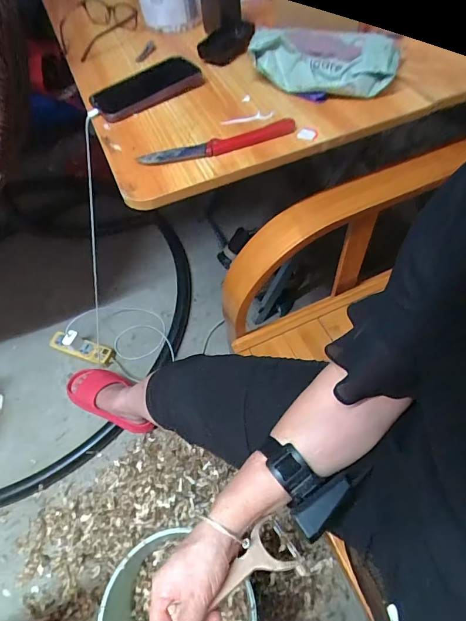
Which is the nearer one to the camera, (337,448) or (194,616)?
(194,616)

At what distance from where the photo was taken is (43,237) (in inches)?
54.91

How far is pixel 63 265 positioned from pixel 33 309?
0.209 m

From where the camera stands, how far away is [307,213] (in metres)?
0.556

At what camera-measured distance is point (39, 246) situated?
55.47 inches

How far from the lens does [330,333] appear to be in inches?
27.60

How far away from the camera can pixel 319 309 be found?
27.45 inches

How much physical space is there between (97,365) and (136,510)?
0.399 m

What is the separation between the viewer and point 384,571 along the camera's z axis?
1.310 ft

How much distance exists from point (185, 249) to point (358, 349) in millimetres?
823

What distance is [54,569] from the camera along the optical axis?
0.811 m

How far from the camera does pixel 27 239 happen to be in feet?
4.530

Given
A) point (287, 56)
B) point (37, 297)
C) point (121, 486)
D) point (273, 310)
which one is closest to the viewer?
point (287, 56)

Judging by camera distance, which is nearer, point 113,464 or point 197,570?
point 197,570

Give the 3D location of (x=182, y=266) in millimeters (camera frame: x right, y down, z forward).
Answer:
(-153, -132, 1147)

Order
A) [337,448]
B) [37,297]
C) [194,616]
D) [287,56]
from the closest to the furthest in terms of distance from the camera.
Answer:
[194,616] → [337,448] → [287,56] → [37,297]

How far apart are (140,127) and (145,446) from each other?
2.393ft

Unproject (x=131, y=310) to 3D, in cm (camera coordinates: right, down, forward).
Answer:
(-31.4, -0.1, 117.7)

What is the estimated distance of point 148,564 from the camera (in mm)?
662

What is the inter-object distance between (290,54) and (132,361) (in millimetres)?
831

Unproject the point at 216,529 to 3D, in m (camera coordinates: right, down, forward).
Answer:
(-0.017, 0.220, 0.381)

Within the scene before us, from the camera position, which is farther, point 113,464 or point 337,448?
point 113,464

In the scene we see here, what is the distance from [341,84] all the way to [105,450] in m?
0.909
